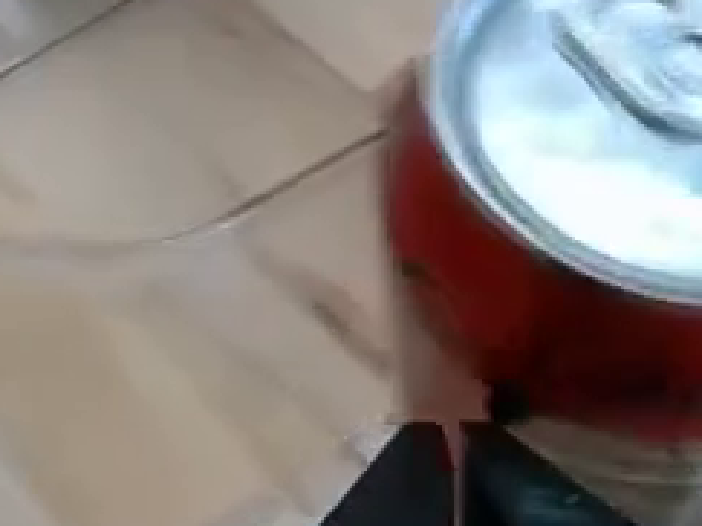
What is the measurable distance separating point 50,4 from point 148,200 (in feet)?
0.292

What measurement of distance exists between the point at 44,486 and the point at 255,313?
64 millimetres

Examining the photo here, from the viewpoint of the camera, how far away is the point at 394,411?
0.711 feet

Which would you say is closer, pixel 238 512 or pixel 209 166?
pixel 238 512

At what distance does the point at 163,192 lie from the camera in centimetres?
25.8

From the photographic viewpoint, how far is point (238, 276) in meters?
0.241

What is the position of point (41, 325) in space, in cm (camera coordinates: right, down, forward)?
(-7.9, 1.6, 23.9)

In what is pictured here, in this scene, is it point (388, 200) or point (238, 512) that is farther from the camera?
point (238, 512)

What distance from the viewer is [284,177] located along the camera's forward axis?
256 mm

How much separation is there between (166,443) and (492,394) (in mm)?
132

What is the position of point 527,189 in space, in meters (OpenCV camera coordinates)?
(0.018, -0.007, 0.095)

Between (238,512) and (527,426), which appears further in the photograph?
(238,512)

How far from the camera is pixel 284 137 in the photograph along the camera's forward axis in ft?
0.864

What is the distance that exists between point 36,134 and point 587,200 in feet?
0.704

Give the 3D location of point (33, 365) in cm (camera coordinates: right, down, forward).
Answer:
(-7.9, 2.6, 23.3)

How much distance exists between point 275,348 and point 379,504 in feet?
0.489

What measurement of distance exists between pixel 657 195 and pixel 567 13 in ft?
0.078

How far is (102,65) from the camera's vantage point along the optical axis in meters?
0.285

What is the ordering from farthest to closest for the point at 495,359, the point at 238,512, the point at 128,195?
the point at 128,195, the point at 238,512, the point at 495,359

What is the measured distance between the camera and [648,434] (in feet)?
0.324

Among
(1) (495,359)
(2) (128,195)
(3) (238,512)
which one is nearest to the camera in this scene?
(1) (495,359)

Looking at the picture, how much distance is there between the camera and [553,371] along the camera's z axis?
97 mm

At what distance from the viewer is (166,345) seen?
9.14 inches
